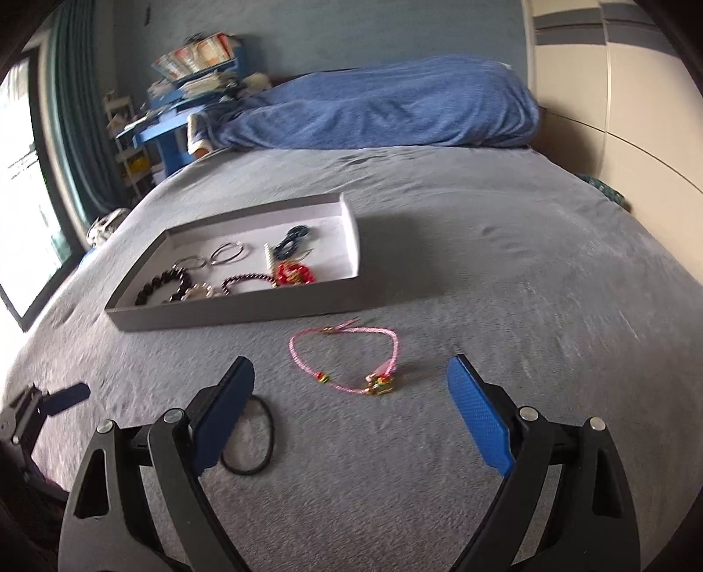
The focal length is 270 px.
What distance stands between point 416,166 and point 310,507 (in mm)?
634

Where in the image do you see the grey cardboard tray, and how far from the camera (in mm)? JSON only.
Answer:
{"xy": [237, 310], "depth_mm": 223}

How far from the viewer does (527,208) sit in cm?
37.1

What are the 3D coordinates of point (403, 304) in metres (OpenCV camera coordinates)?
(0.049, 0.014, 0.235)

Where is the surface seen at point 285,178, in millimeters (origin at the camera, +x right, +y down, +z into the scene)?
(-140, -244, 557)

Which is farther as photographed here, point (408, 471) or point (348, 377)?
point (348, 377)

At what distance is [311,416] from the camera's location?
0.536 feet

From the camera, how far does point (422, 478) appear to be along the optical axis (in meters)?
0.123

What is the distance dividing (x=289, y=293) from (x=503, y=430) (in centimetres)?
18.2

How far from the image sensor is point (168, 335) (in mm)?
228

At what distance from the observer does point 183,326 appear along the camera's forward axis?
0.231m

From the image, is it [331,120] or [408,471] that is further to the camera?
[331,120]

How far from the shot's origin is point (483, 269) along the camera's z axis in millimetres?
261

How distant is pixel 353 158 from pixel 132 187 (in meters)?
2.005

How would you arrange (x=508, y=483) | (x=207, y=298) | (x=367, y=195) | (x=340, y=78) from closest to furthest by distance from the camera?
1. (x=508, y=483)
2. (x=207, y=298)
3. (x=367, y=195)
4. (x=340, y=78)

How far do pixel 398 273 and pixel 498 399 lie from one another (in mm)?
202

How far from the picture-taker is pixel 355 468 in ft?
0.436

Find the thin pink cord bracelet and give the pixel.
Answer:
(347, 363)

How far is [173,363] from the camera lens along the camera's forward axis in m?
0.201
